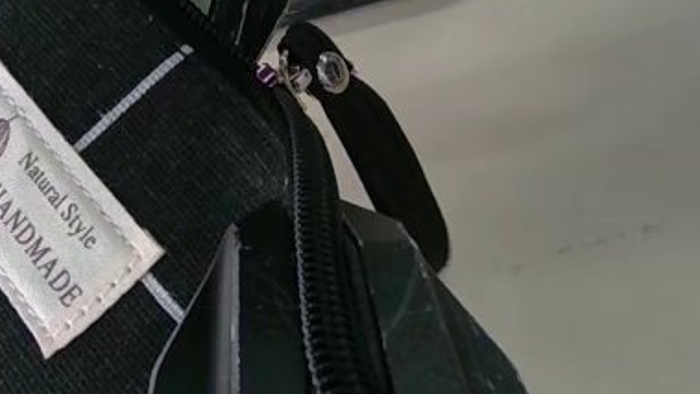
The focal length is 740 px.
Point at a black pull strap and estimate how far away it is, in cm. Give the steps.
Pixel: (375, 141)
Endpoints: (350, 158), (397, 126)
Size in pixels = √((397 - 350)² + (158 - 126)²) = 57 px
Physical size ≈ 1.1 cm
Depth = focal length × physical size / size in pixels = 740 × 1.1 / 57 = 14.3 cm
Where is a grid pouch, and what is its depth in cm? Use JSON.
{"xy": [10, 237], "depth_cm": 13.5}
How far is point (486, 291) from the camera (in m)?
0.16
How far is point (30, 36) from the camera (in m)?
0.14
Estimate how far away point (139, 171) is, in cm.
12.0
